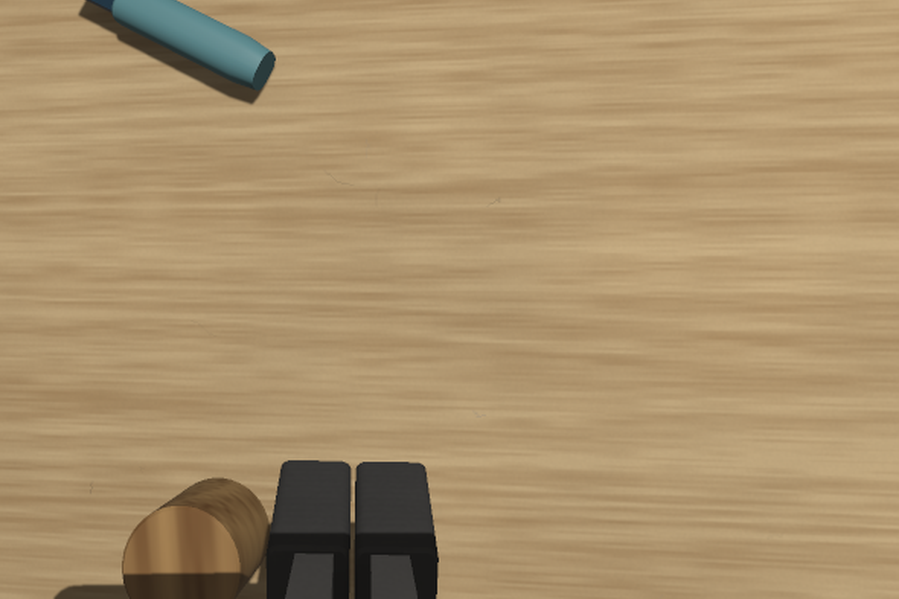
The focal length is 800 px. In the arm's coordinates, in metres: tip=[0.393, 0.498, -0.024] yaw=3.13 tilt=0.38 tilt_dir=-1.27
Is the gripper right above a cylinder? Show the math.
Cylinder: pixel (197, 544)
Where the gripper would land: (387, 429)
Gap right in the picture ~ -0.035 m
Gap up in the picture ~ -0.019 m
Picture right, in the arm's axes = (cos(yaw), sin(yaw)) = (cos(3.13), sin(3.13)) = (-1.000, 0.012)
Picture up, in the arm's axes = (-sin(yaw), cos(yaw)) = (-0.012, -1.000)
Move = gap right * picture right + gap up * picture up = -0.035 * (-1.000, 0.012) + (-0.019) * (-0.012, -1.000) = (0.035, 0.019) m
Goal = tip + move = (0.393, 0.498) + (0.035, 0.019) = (0.428, 0.517) m
Length of the move = sqrt(0.035**2 + 0.019**2) = 0.040 m
Lined up (within 0.02 m)? 0.040 >= 0.02, so no
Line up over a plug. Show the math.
Plug: pixel (179, 28)
Where the gripper would land: (387, 429)
Gap right in the picture ~ -0.048 m
Gap up in the picture ~ 0.091 m
Picture right, in the arm's axes = (cos(yaw), sin(yaw)) = (cos(3.13), sin(3.13)) = (-1.000, 0.012)
Picture up, in the arm's axes = (-sin(yaw), cos(yaw)) = (-0.012, -1.000)
Move = gap right * picture right + gap up * picture up = -0.048 * (-1.000, 0.012) + 0.091 * (-0.012, -1.000) = (0.047, -0.092) m
Goal = tip + move = (0.393, 0.498) + (0.047, -0.092) = (0.440, 0.406) m
Length of the move = sqrt(0.047**2 + (-0.092)**2) = 0.103 m
Already lined up (within 0.02 m)? 0.103 >= 0.02, so no
